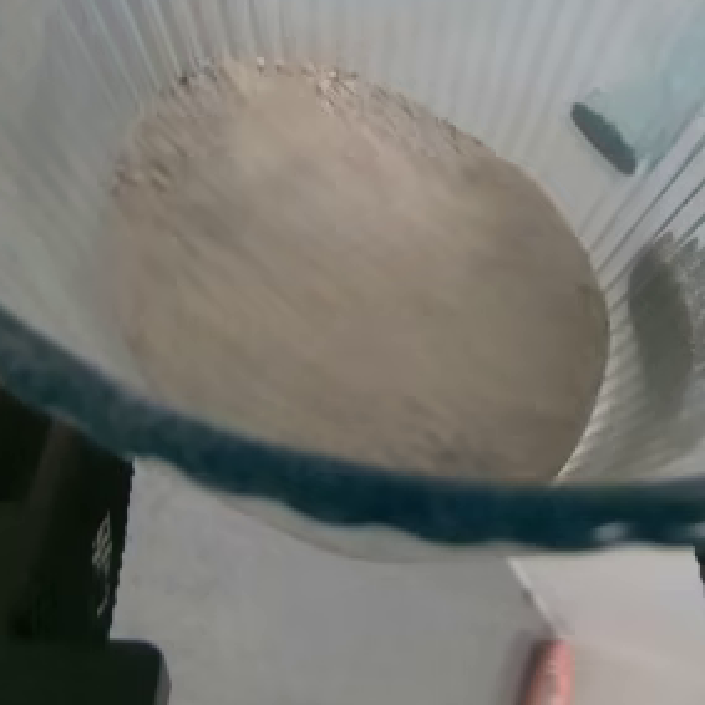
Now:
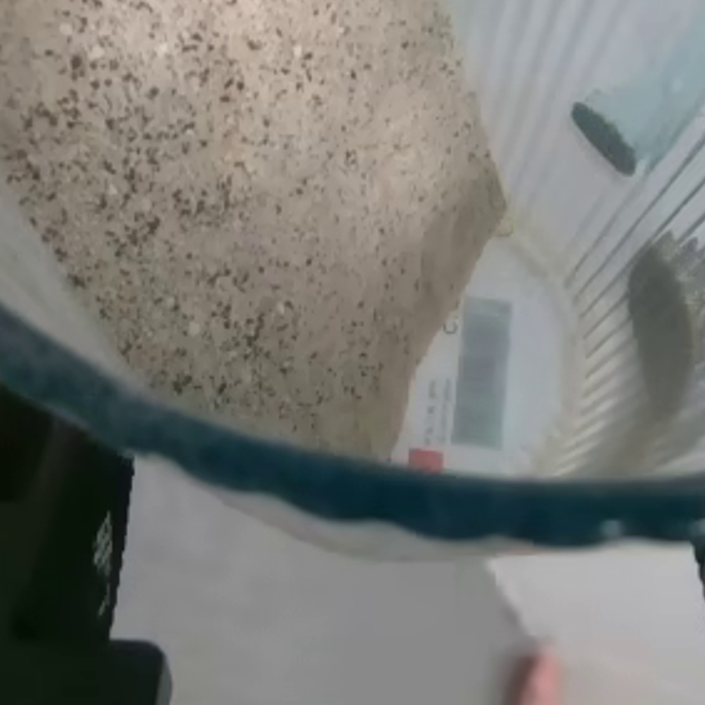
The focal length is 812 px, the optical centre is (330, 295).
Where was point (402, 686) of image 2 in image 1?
[393, 669]
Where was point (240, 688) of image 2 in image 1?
[189, 672]
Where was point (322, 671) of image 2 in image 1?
[294, 652]
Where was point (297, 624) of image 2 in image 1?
[261, 600]
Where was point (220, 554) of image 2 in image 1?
[158, 520]
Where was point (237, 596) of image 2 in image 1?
[183, 569]
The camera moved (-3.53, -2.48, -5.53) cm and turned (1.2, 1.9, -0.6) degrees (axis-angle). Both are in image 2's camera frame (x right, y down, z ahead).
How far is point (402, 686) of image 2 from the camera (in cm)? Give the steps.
Same point in image 1: (393, 669)
Lens distortion: small
With the camera's turn undone = (393, 669) rotated by (-1.2, -1.9, 0.6) degrees = (362, 690)
Parallax in x = 362 - 402 = -40 px
Pixels from centre = 362 - 330 = 32 px
Depth = (focal length * move right - pixels from centre * move ahead) / parallax = (812 * (-3.53) - 32 * (-5.53)) / (-40) = (-2866.36 - (-176.96)) / (-40) = -2689.4 / (-40) = 67.2 cm
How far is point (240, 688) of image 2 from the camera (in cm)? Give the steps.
Same point in image 1: (189, 672)
Lens distortion: small
With the camera's turn undone = (189, 672) rotated by (-1.2, -1.9, 0.6) degrees = (155, 694)
Parallax in x = 155 - 240 = -85 px
Pixels from centre = 155 - 330 = -175 px
Depth = (focal length * move right - pixels from centre * move ahead) / parallax = (812 * (-3.53) - (-175) * (-5.53)) / (-85) = (-2866.36 - 967.75) / (-85) = -3834.11 / (-85) = 45.1 cm
